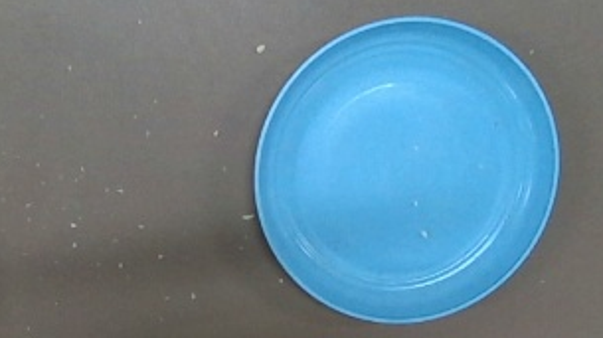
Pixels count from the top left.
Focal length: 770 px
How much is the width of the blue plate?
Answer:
The blue plate: about 0.198 m.
